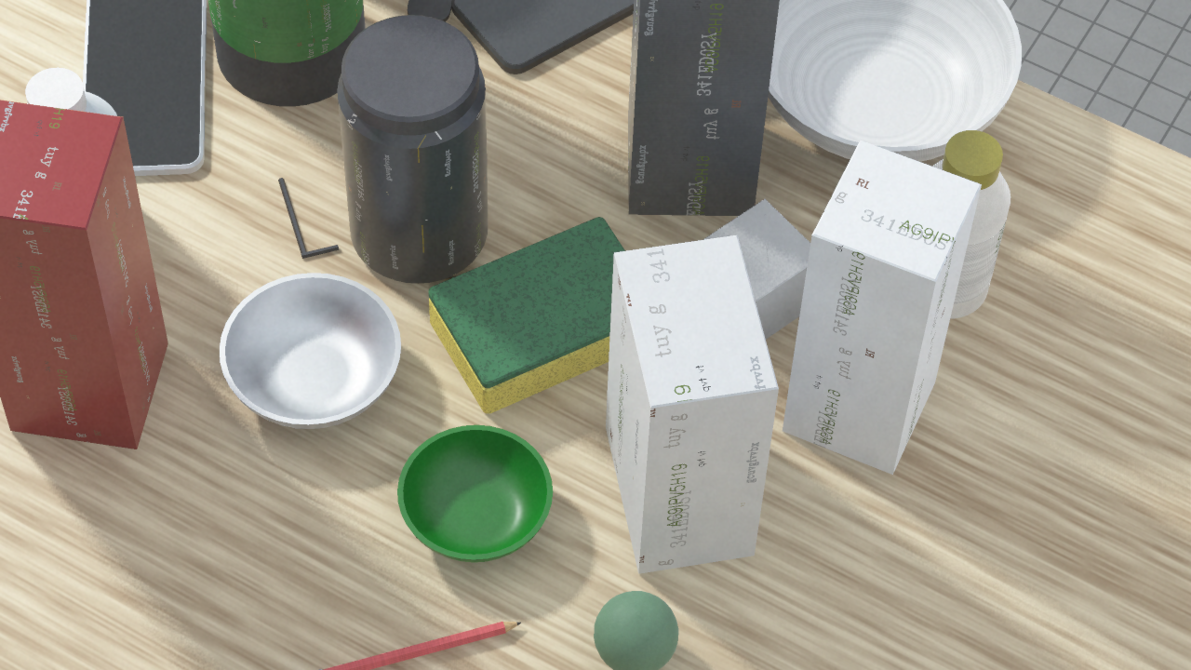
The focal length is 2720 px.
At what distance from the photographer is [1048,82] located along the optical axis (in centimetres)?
240.8

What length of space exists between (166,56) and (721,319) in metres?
0.45

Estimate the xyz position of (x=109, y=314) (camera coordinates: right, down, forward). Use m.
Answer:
(-0.240, -0.010, 1.341)

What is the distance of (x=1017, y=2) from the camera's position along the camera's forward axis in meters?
2.46

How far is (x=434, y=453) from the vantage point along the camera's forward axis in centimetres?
142.4

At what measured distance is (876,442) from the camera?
1425mm

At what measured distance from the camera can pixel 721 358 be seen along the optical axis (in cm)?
128.6

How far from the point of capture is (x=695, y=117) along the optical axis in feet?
4.79

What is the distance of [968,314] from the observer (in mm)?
1501

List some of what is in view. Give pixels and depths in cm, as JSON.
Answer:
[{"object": "jar", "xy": [414, 148], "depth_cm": 139.6}]

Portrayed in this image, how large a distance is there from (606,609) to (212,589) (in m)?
0.21

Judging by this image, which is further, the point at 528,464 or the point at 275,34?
the point at 275,34

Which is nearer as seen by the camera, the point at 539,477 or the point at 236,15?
the point at 539,477

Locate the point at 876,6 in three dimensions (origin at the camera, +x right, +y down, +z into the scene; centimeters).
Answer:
(16.6, -19.4, 160.2)

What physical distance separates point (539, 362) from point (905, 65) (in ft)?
1.03

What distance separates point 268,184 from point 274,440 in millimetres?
170

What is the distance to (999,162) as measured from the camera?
141.1 cm
